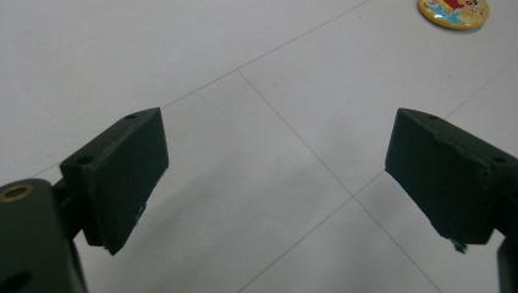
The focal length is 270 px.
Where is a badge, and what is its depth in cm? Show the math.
Location: (453, 11)
Edges: (423, 15), (488, 15)
Size in pixels = 488 - 423 = 65 px
Physical size ≈ 4.0 cm
Depth = focal length × physical size / size in pixels = 270 × 4.0 / 65 = 16.6 cm
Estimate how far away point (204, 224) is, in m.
0.112
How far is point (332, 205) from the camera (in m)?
0.118
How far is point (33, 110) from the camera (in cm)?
13.4
